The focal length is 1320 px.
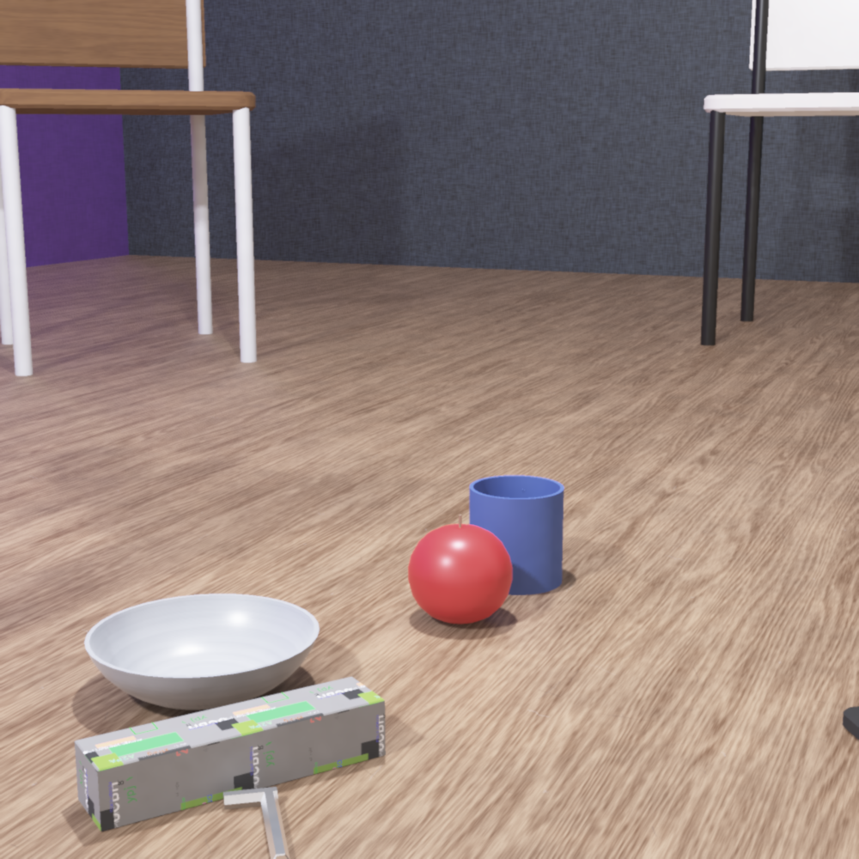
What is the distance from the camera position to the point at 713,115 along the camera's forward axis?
240.2 cm

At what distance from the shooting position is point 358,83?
4.11 metres

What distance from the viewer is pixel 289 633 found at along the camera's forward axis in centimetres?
95.3

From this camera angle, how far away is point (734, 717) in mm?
870

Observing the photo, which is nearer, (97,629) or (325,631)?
(97,629)

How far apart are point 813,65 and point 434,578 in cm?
203.6

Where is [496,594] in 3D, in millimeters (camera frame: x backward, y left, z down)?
(-1017, -52, 128)

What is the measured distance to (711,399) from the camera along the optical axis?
77.10 inches

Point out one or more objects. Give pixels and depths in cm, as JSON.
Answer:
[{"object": "box", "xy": [227, 751], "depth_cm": 75.7}, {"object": "hex key", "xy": [269, 815], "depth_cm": 72.7}]

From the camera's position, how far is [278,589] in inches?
44.21

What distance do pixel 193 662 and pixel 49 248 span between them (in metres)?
3.51

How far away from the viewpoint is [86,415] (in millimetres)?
1853

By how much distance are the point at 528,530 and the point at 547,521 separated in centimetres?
1.9

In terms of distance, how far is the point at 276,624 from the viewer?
0.97m

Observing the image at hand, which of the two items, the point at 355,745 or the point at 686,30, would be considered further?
the point at 686,30

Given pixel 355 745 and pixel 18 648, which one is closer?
pixel 355 745

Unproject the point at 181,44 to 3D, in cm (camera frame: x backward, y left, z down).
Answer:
(-253.7, 47.8, -74.3)

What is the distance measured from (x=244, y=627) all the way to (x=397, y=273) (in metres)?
3.00
